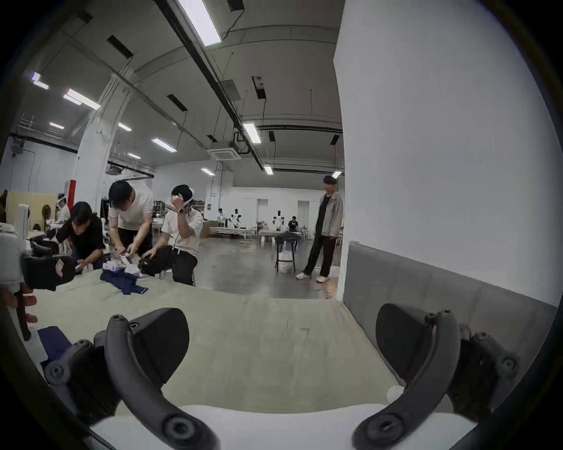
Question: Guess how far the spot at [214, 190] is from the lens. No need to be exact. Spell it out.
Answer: Eight hundred eighty-one centimetres

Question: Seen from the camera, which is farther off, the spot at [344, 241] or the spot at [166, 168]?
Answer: The spot at [166, 168]

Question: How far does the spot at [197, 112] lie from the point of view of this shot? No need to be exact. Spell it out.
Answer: Five hundred thirty-one centimetres

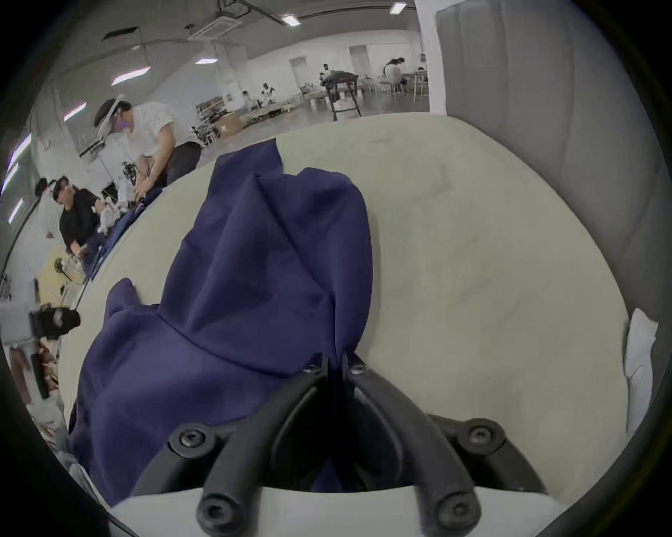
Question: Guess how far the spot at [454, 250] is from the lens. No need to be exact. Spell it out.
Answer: Fourteen centimetres

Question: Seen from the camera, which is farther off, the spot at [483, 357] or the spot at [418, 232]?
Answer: The spot at [418, 232]

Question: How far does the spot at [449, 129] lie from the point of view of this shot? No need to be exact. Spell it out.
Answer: Thirty-three centimetres

